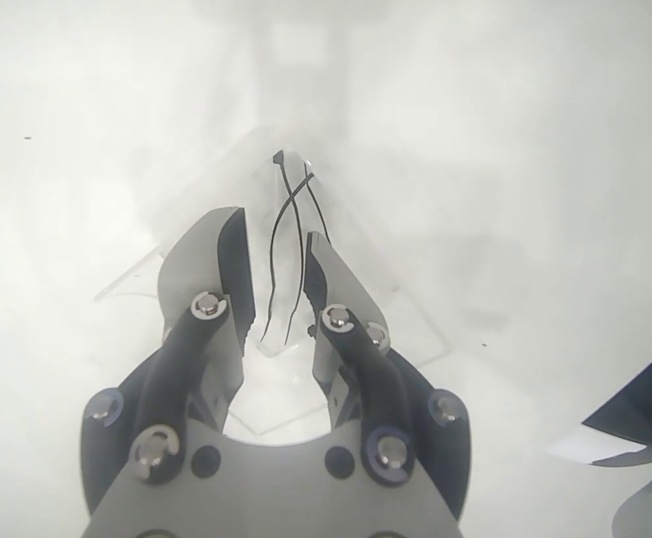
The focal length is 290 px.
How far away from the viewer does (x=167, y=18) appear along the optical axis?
3.84 inches

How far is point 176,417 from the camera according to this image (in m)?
0.062

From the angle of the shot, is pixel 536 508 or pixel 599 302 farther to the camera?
pixel 536 508

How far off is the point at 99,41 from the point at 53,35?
0.020 m

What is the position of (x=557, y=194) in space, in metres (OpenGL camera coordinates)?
(0.092, 0.032, -0.138)

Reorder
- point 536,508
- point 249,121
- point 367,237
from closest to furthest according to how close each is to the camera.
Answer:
point 249,121
point 367,237
point 536,508

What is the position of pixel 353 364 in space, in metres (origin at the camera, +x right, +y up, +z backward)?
(0.006, -0.024, -0.082)

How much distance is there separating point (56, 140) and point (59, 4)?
56mm

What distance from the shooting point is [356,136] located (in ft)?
0.404

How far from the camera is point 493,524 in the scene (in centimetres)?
25.2

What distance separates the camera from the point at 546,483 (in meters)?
0.226

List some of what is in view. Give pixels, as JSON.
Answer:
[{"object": "clear tray", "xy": [422, 343]}]

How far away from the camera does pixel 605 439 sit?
205 millimetres

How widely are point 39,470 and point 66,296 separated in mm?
230

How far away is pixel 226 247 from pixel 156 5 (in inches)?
3.90

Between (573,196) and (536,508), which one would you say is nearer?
(573,196)

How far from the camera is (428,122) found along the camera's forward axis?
0.401 ft

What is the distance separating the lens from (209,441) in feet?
0.199
